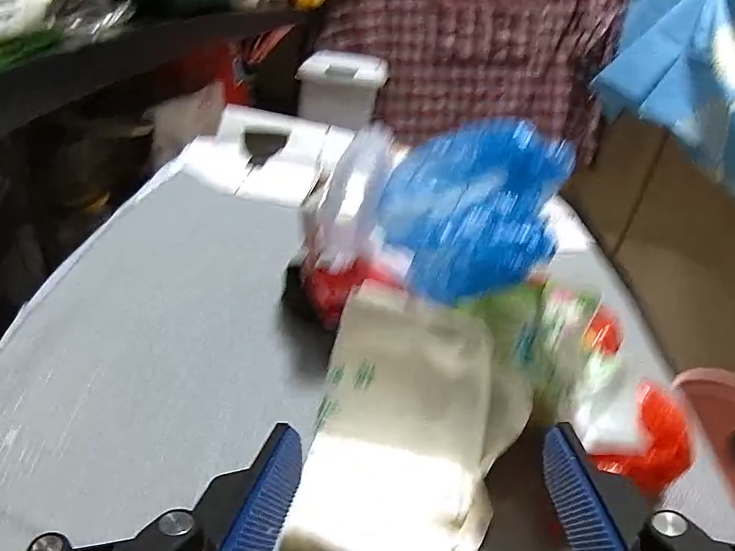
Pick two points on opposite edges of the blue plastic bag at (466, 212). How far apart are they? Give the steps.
True size: about 10.6 cm
Edge pixels: (387, 243), (569, 174)
Size in the image = sqrt((569 - 387)^2 + (243 - 174)^2) = 195 px
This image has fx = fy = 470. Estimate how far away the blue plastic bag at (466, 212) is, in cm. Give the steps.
Depth = focal length * true size / size in the image = 470 * 10.6 / 195 = 25.5 cm
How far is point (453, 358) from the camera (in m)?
0.222
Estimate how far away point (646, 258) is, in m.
0.922
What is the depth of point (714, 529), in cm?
21.7
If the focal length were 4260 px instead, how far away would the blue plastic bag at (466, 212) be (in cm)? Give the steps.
Depth = focal length * true size / size in the image = 4260 * 10.6 / 195 = 231.6 cm
